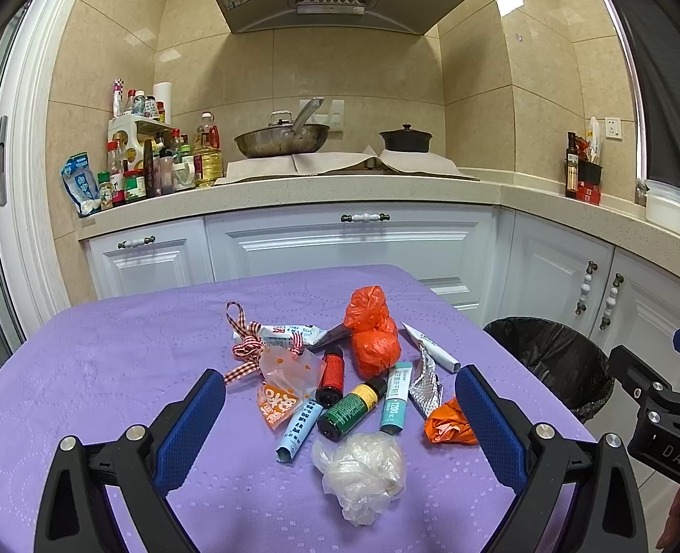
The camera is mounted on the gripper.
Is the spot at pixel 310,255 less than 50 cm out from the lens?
No.
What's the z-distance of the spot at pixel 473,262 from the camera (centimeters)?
78.2 cm.
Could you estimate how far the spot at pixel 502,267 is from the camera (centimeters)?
75.4 cm.
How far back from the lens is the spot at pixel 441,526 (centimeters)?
11.7 cm.
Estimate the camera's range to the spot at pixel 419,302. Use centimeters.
40.6 cm.
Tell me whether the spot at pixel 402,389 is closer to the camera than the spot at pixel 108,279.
Yes.
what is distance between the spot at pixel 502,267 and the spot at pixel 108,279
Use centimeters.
116.1 cm.
